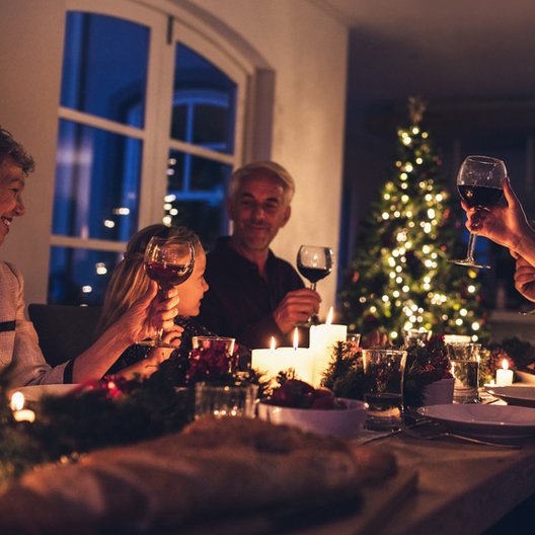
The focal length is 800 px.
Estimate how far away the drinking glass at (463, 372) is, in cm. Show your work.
Opposite edges: (463, 342), (465, 403)
Actual span ≈ 14.3 cm
Span in the image = √((465 - 463)² + (403 - 342)²) = 61 px
Distance = focal length · actual span / span in the image = 800 · 14.3 / 61 = 187.5 cm
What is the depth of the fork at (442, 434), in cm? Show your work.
Opposite edges: (401, 431), (519, 444)
Actual span ≈ 21.6 cm
Span in the image = √((519 - 401)² + (444 - 431)²) = 119 px
Distance = focal length · actual span / span in the image = 800 · 21.6 / 119 = 145.2 cm
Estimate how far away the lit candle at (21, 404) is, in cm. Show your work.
Opposite edges: (17, 391), (26, 422)
Actual span ≈ 4.6 cm
Span in the image = √((26 - 17)² + (422 - 391)²) = 32 px
Distance = focal length · actual span / span in the image = 800 · 4.6 / 32 = 115.0 cm
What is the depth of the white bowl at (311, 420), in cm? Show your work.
Opposite edges: (257, 404), (363, 425)
Actual span ≈ 15.9 cm
Span in the image = √((363 - 257)² + (425 - 404)²) = 108 px
Distance = focal length · actual span / span in the image = 800 · 15.9 / 108 = 117.8 cm
